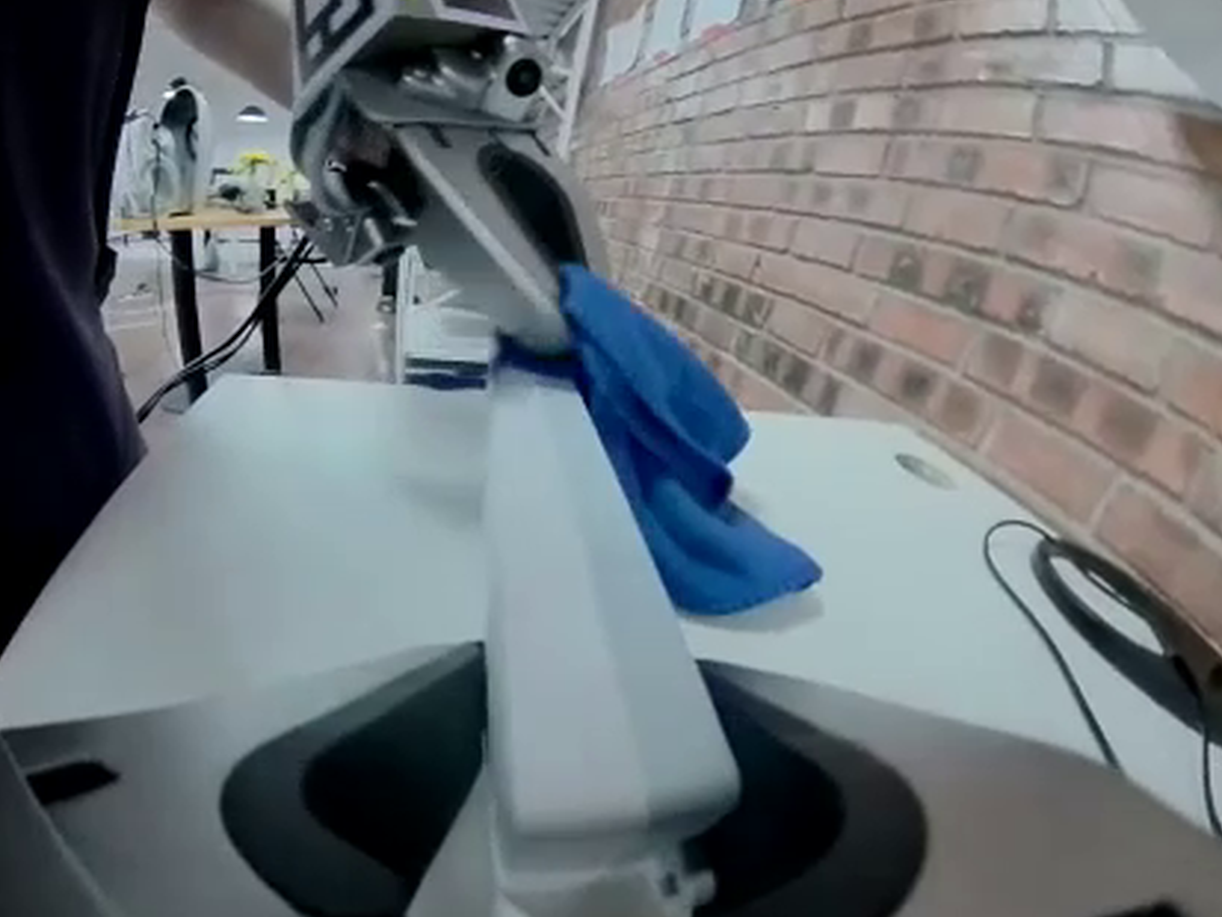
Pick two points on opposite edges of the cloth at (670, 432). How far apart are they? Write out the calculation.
Real size ~ 14.0 cm
Endpoints: (591, 270), (757, 607)
Size in pixels = sqrt((757 - 591)**2 + (607 - 270)**2) = 376 px
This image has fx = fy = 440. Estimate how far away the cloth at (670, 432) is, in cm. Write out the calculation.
Distance from the camera = focal length * real size / size in pixels = 440 * 14.0 / 376 = 16.4 cm
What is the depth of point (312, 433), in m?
0.198
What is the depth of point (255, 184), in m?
1.268
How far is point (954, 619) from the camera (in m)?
0.165
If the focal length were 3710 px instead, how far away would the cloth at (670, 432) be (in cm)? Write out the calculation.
Distance from the camera = focal length * real size / size in pixels = 3710 * 14.0 / 376 = 138.1 cm
